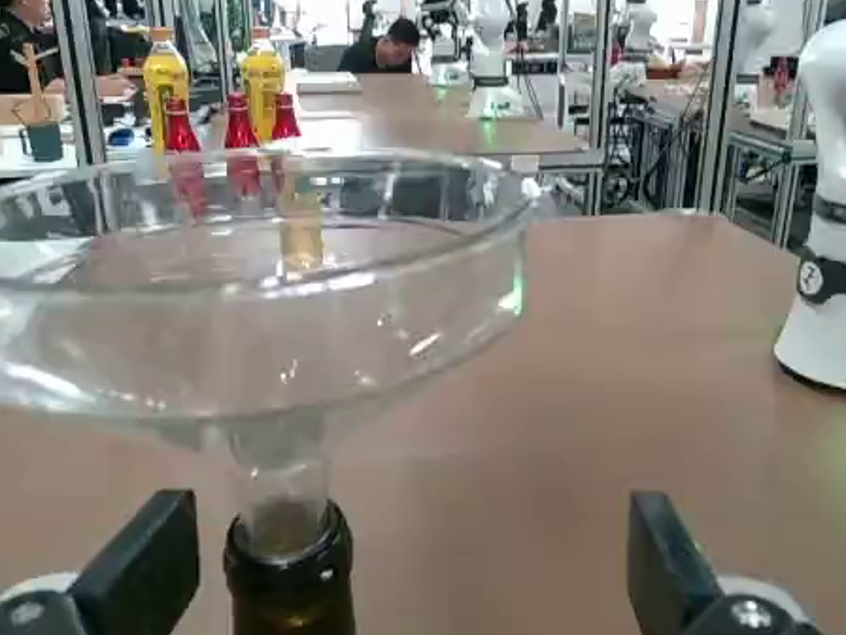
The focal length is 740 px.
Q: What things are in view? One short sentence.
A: There is a clear funnel-like piece, a dark bottle, red and yellow bottles, brown tables, white robot arms, metal frames and people in the background.
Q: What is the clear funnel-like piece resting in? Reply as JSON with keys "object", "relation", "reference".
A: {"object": "clear funnel-like piece", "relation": "in", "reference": "neck of the dark bottle"}
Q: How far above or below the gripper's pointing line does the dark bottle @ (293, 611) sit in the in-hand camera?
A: Down by 0.027 m.
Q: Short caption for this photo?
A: Robot gripper facing a cluttered workshop
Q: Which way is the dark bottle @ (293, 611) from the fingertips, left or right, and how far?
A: Left by 0.028 m.
